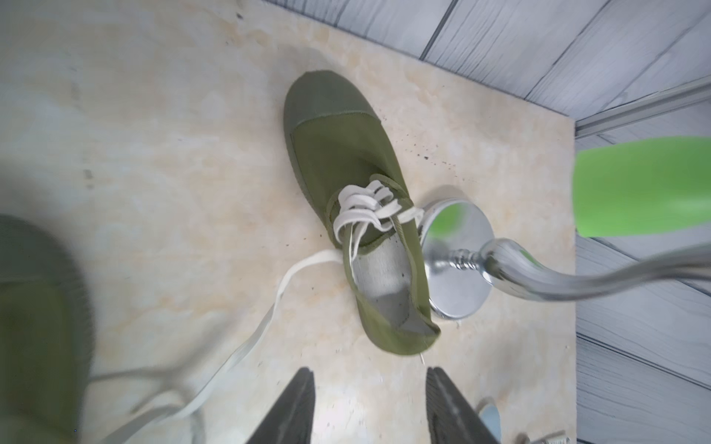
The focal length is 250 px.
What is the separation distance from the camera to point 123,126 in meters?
0.176

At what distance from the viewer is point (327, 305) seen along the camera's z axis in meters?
0.248

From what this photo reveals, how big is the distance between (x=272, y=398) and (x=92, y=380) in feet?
0.410

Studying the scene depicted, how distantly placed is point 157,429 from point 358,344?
0.171 metres

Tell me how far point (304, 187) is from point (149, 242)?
119mm

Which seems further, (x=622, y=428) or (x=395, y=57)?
(x=622, y=428)

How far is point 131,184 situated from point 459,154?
1.120ft

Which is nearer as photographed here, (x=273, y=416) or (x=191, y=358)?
(x=273, y=416)

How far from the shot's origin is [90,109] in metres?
0.168

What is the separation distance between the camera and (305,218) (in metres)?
0.237

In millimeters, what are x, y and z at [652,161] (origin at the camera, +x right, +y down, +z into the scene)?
(220, -53, 189)

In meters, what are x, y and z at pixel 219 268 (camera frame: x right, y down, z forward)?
(-0.118, 0.026, 0.203)

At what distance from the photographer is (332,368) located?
0.821 feet

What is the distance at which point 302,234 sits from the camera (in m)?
0.236

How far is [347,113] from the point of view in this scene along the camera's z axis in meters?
0.211

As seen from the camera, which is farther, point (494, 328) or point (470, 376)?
point (494, 328)

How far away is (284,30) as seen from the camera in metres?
0.228
